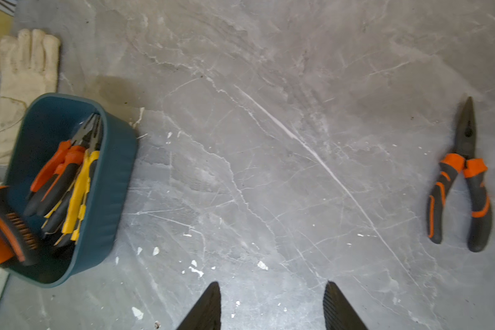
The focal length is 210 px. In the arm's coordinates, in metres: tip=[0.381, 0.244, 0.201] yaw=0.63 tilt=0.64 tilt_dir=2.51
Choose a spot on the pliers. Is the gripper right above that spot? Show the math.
Pliers: pixel (459, 160)
Going straight down, the gripper lands at: (300, 236)
Error right in the picture ≈ 0.178 m
Error up in the picture ≈ 0.085 m
Picture right, in the arm's axes = (cos(yaw), sin(yaw)) = (cos(0.63), sin(0.63)) = (0.808, 0.589)
Picture up, in the arm's axes = (-sin(yaw), cos(yaw)) = (-0.589, 0.808)
Move = error right * picture right + error up * picture up = 0.178 * (0.808, 0.589) + 0.085 * (-0.589, 0.808) = (0.094, 0.174) m
New position = tip + move = (0.381, 0.244) + (0.094, 0.174) = (0.475, 0.418) m
Length of the move = sqrt(0.094^2 + 0.174^2) = 0.198 m
Lined up (within 0.02 m)? 0.198 >= 0.02, so no
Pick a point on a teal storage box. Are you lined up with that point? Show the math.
Teal storage box: pixel (56, 113)
Going straight down, the gripper lands at: (300, 236)
Error right in the picture ≈ -0.364 m
Error up in the picture ≈ 0.165 m
Picture right, in the arm's axes = (cos(yaw), sin(yaw)) = (cos(0.63), sin(0.63)) = (0.808, 0.589)
Picture up, in the arm's axes = (-sin(yaw), cos(yaw)) = (-0.589, 0.808)
Move = error right * picture right + error up * picture up = -0.364 * (0.808, 0.589) + 0.165 * (-0.589, 0.808) = (-0.391, -0.081) m
New position = tip + move = (0.381, 0.244) + (-0.391, -0.081) = (-0.010, 0.163) m
Length of the move = sqrt((-0.391)^2 + (-0.081)^2) = 0.399 m
Lined up (within 0.02 m)? 0.399 >= 0.02, so no
